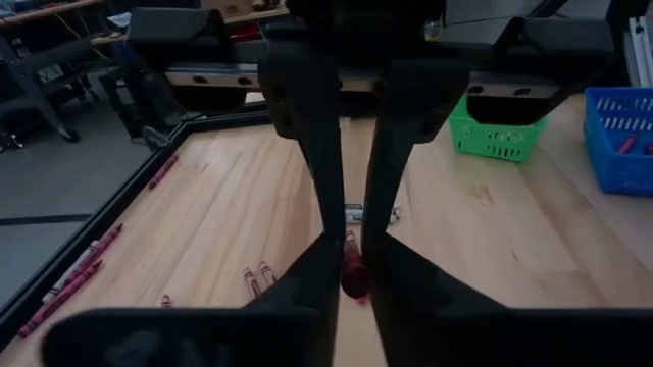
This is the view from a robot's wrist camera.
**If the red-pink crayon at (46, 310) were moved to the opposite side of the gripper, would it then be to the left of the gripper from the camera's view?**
No

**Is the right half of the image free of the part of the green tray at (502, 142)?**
No

